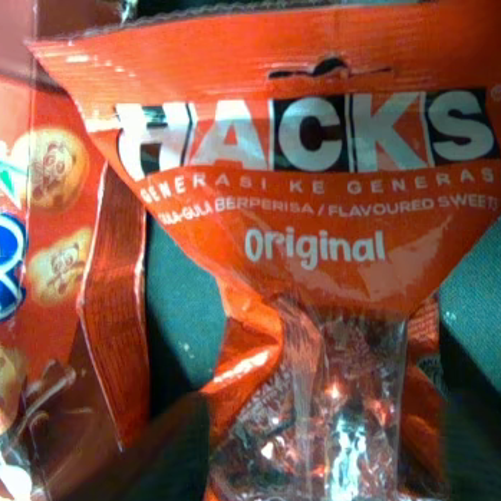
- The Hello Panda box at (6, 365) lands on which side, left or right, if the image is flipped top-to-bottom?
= left
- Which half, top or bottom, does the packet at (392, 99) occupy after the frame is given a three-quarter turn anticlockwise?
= bottom
